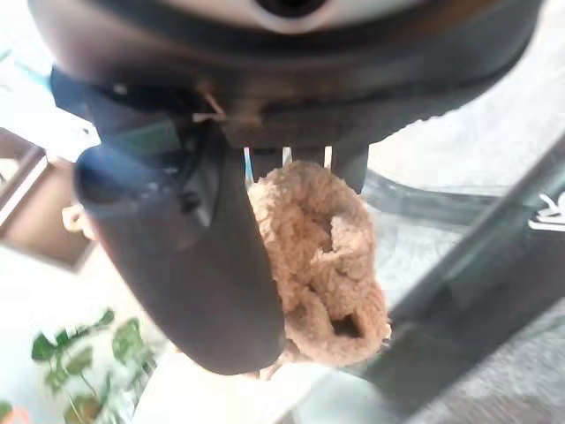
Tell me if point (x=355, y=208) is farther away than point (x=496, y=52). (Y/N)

Y

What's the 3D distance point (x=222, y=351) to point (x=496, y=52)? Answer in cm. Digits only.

8.6

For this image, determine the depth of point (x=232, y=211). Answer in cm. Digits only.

5.5

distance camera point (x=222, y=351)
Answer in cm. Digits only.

7.1

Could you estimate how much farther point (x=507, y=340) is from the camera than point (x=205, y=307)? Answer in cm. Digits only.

11.9

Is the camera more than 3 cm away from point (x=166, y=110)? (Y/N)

Y

